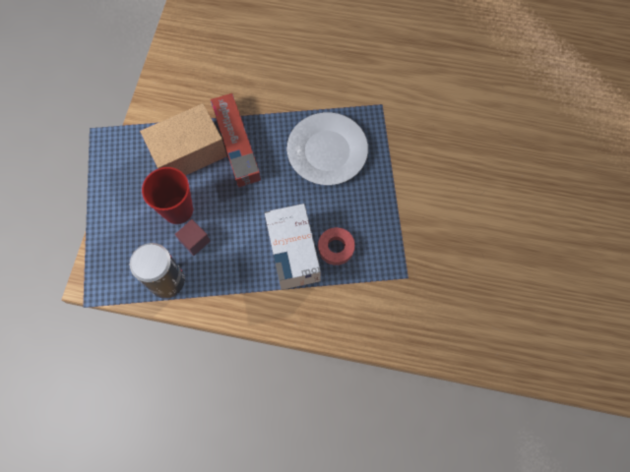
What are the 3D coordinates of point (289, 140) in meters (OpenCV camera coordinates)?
(-0.049, -0.185, 1.160)

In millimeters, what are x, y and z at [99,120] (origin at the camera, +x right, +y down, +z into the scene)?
(-697, -375, 1947)

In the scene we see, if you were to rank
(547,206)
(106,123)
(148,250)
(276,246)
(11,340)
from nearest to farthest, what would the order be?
(148,250) → (276,246) → (547,206) → (11,340) → (106,123)

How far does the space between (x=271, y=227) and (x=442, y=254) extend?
31.8 cm

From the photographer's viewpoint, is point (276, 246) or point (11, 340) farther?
point (11, 340)

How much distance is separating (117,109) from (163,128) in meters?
0.95

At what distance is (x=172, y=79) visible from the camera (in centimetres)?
122.5

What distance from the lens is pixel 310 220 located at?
1121 millimetres

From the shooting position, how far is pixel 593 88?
1.22 m

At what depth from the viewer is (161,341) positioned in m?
1.71

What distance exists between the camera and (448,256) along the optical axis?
1.10m

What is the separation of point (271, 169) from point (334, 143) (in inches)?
5.26

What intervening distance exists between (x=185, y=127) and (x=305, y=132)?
23.0 cm

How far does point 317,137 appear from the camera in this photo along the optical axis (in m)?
1.18

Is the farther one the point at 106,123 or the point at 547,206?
the point at 106,123

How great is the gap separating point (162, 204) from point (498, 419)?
109.5 cm

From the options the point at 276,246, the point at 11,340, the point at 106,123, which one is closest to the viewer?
the point at 276,246

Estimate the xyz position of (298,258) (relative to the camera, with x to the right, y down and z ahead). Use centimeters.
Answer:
(-2.8, 3.8, 103.1)

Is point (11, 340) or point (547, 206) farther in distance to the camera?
point (11, 340)

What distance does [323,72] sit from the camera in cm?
123.0

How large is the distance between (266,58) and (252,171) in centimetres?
27.9

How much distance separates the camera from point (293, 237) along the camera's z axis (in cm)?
104.3

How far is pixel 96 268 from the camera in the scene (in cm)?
109.0
